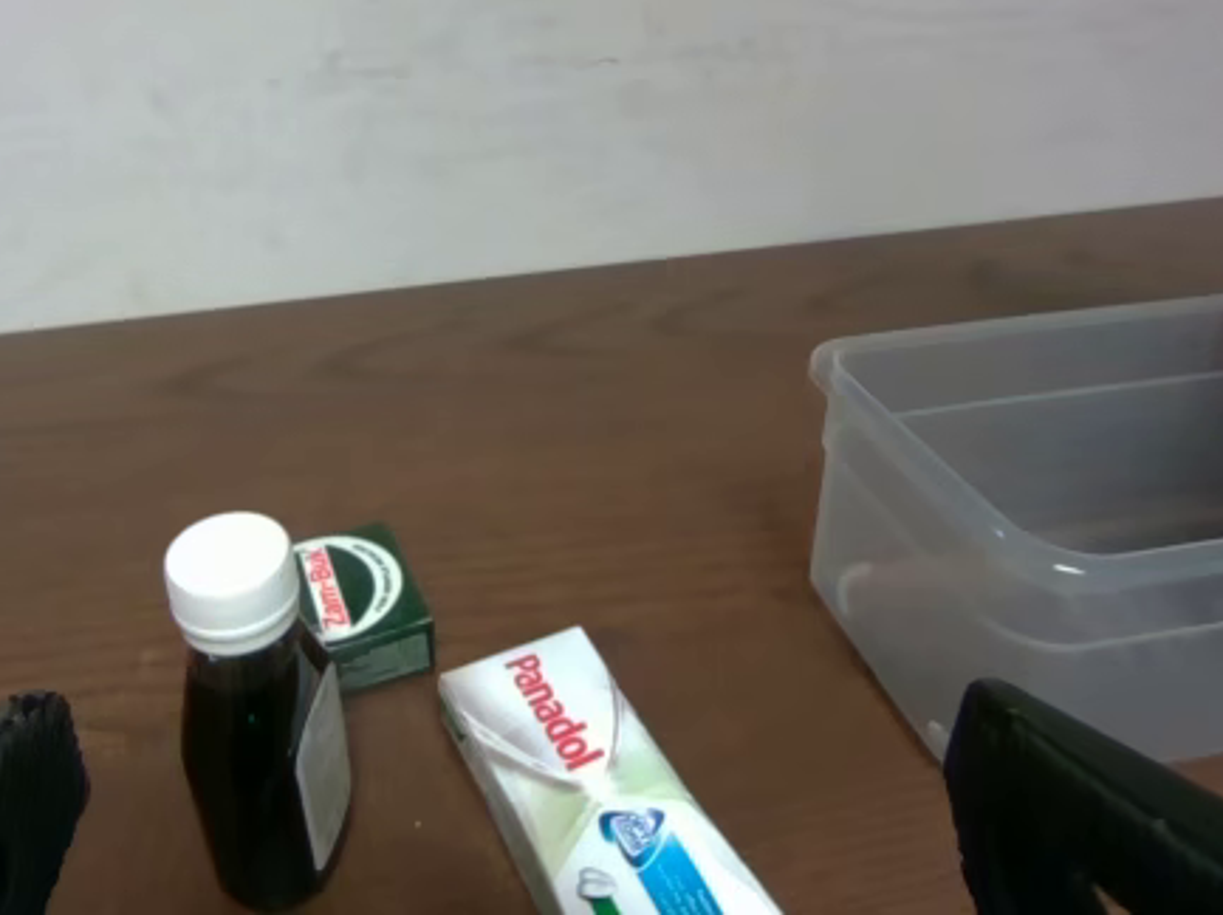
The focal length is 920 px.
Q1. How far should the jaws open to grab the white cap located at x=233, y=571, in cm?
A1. about 2.8 centimetres

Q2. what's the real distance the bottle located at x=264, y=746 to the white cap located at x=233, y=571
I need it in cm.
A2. about 4.7 centimetres

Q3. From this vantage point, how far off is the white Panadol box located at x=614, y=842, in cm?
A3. about 23.3 centimetres

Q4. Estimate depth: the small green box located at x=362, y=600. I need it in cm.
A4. about 32.1 centimetres

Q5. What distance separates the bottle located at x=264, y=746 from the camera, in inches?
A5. about 8.6 inches

